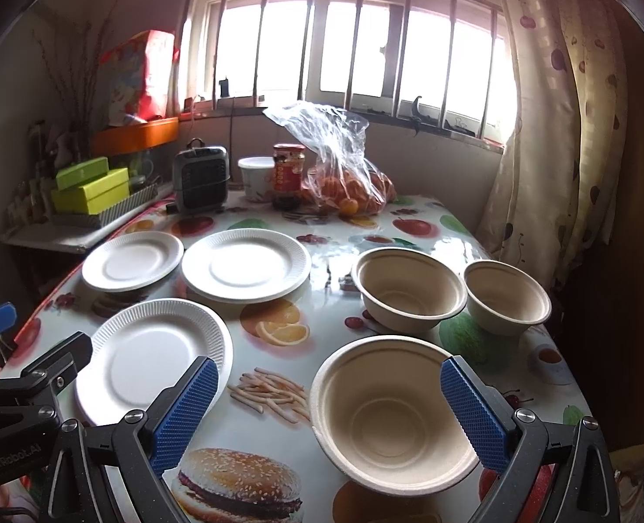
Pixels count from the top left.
Please determine whether the surface at (274, 215) is closer to the camera than the far-middle plate. Reply YES or NO.
=> NO
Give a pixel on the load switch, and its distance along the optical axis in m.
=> can't see any load switch
